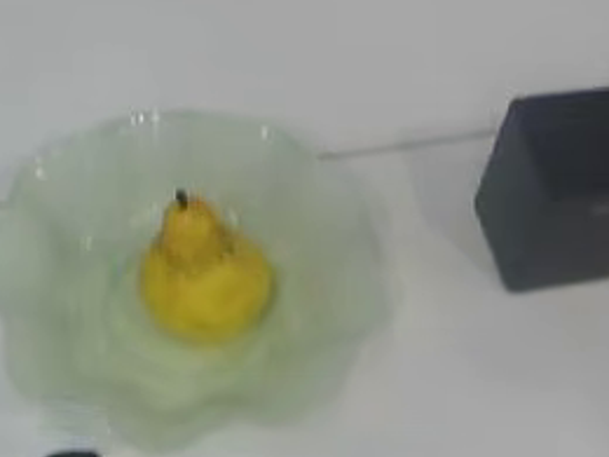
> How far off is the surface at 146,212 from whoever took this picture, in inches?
27.3 in.
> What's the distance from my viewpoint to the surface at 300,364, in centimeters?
64.2 cm.
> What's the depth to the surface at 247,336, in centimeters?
65.8 cm.
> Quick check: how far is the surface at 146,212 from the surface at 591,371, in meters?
0.280 m.
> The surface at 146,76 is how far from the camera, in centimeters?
76.9 cm.
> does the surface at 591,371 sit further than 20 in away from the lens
Yes.
